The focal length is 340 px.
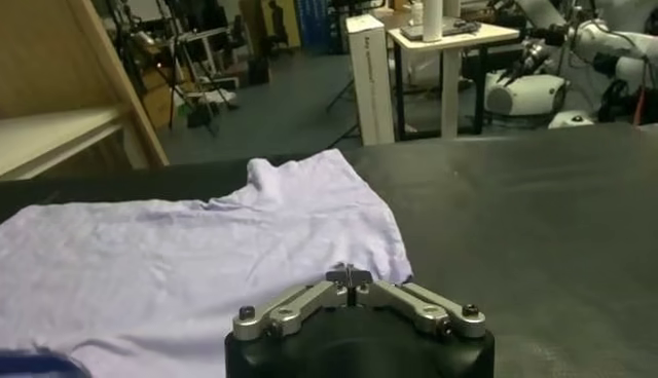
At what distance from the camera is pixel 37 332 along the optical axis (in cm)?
28.2

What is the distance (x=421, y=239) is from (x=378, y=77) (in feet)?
3.146

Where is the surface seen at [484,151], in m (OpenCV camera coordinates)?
(0.201, -0.057, 0.442)

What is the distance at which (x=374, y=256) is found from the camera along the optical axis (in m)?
0.299

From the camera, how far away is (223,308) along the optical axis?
27.3 cm

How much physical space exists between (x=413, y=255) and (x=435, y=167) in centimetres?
16.3

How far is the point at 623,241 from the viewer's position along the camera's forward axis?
0.274 m

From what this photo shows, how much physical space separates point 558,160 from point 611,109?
1666 millimetres

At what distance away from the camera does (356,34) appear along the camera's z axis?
1.106m

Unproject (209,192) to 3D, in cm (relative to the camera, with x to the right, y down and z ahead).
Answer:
(-16.7, -0.3, 46.2)

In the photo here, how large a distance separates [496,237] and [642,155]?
0.230m

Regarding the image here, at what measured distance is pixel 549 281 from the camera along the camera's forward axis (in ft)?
0.828

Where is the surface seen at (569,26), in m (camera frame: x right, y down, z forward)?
(0.877, -0.623, 1.236)

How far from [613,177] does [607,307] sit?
189 millimetres

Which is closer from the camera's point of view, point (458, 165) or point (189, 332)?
point (189, 332)

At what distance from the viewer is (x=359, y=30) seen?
1.106 metres

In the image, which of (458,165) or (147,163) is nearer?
(458,165)

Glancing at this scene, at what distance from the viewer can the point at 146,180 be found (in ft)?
1.750

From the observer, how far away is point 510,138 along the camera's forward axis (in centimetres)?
46.2

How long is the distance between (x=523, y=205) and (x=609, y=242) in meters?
0.075

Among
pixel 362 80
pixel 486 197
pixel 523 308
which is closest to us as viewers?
pixel 523 308

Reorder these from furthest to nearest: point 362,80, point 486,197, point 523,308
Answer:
1. point 362,80
2. point 486,197
3. point 523,308

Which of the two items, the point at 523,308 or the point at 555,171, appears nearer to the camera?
the point at 523,308
